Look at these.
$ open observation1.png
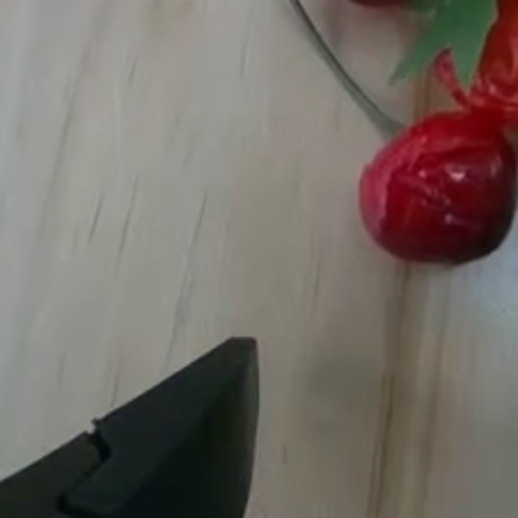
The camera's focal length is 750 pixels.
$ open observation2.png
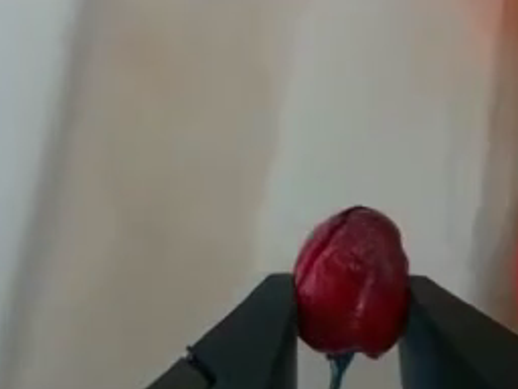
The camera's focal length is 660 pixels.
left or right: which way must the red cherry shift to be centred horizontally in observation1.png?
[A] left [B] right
[A]
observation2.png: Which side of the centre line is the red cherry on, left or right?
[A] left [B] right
[B]
